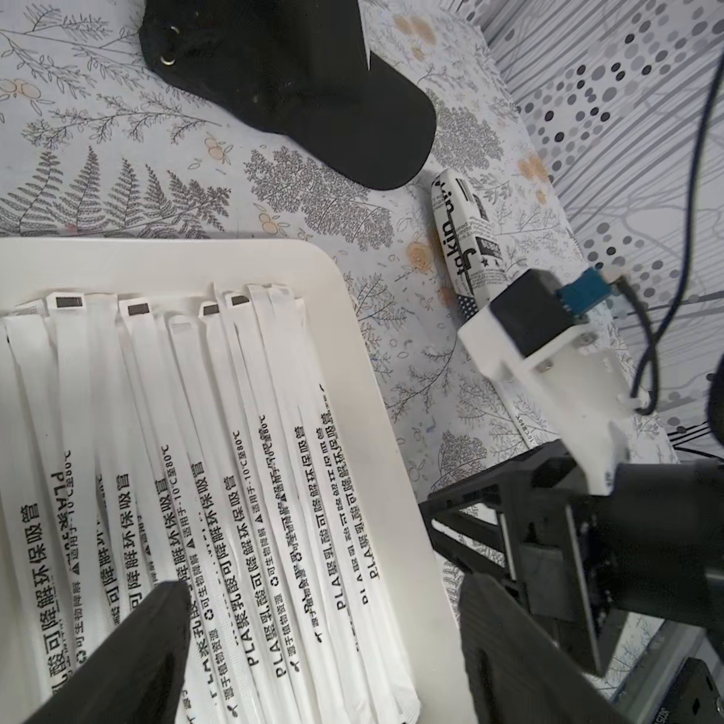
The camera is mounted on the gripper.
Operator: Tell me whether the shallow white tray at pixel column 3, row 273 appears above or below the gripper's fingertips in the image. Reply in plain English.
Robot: In the image, the shallow white tray at pixel column 3, row 273 is above the gripper's fingertips.
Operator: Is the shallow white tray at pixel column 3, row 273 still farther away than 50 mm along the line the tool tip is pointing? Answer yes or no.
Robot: Yes
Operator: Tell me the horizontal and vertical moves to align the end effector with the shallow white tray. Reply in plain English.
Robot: Roughly 130 mm to the left and 44 mm up.
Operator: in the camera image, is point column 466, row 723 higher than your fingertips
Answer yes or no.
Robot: No.
